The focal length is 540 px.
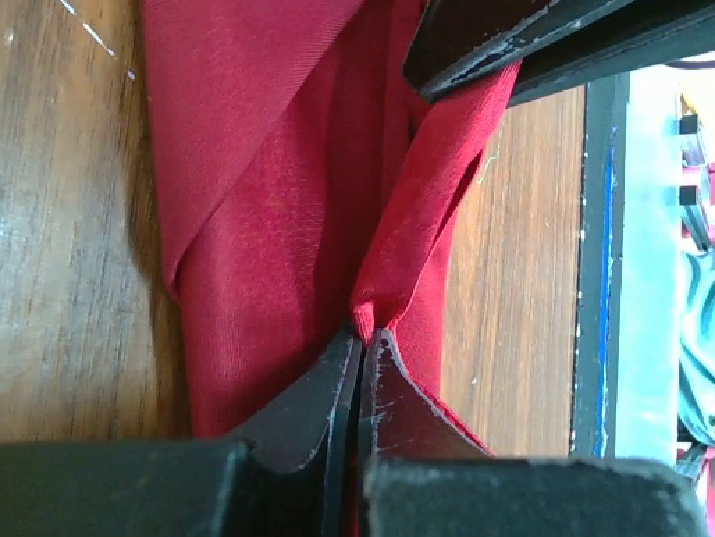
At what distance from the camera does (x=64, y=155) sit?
0.095 metres

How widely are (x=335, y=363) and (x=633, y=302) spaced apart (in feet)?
1.522

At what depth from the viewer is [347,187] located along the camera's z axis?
141 mm

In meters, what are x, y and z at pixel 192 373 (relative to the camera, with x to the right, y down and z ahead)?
(-0.033, 0.021, 0.113)

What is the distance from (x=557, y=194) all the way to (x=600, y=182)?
0.099 m

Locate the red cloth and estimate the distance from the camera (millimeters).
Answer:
[274, 163], 126 millimeters

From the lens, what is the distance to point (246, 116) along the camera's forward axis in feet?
0.374

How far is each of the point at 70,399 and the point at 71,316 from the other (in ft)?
0.047

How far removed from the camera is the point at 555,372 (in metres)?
0.322

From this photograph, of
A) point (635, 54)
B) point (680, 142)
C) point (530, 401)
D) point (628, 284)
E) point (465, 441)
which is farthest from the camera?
point (680, 142)

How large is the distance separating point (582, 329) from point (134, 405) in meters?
0.325

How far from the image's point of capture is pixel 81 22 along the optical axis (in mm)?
96

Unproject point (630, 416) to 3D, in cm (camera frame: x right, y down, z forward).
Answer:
(25.5, 13.8, 49.1)

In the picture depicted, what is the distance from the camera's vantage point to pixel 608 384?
412 millimetres

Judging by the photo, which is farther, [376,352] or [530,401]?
[530,401]

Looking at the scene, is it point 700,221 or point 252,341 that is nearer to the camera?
point 252,341

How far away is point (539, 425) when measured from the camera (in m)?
0.299

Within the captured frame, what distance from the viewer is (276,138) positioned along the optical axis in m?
0.126
